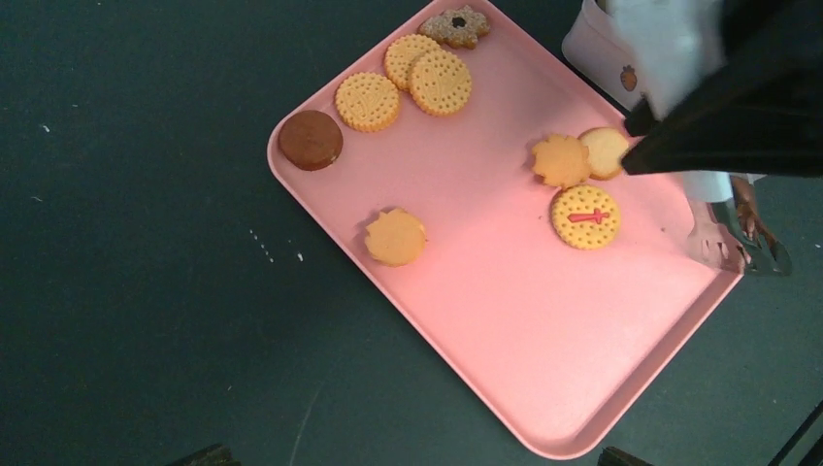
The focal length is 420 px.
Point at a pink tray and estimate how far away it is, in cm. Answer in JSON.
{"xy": [555, 322], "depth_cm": 28.7}
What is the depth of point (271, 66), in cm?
33.6
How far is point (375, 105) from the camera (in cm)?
31.3
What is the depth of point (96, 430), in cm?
27.2
